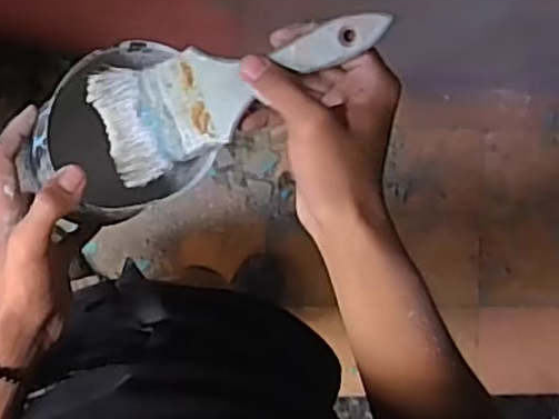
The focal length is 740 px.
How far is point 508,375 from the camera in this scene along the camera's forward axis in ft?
5.910

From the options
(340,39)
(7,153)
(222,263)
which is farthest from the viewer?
(222,263)

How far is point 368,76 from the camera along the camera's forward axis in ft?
1.492

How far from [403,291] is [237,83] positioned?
0.537 ft

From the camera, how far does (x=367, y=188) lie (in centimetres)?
44.5

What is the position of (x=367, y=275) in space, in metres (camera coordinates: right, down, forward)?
(0.053, 0.040, 0.455)

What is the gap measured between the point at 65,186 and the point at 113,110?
66 millimetres

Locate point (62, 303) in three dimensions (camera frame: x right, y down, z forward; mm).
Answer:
(-153, 67, 507)

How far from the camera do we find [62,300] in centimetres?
51.3

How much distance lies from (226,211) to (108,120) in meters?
1.135

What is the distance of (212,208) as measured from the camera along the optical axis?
1.624 metres

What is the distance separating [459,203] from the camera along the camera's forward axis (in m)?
1.803

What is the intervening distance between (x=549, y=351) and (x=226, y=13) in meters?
1.234

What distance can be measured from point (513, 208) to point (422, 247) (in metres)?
0.257

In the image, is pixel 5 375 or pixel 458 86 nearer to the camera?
pixel 5 375

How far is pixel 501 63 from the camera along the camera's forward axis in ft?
5.654

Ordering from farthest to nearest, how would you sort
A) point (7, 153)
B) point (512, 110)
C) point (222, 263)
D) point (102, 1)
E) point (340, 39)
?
point (512, 110) > point (222, 263) > point (102, 1) > point (7, 153) > point (340, 39)

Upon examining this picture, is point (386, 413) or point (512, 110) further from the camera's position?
point (512, 110)

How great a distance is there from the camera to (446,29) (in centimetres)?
165.3

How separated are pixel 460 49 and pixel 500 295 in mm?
589

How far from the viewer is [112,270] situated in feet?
5.113

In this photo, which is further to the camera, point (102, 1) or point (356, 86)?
point (102, 1)

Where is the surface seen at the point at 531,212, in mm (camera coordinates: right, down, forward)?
(606, 9, 1849)
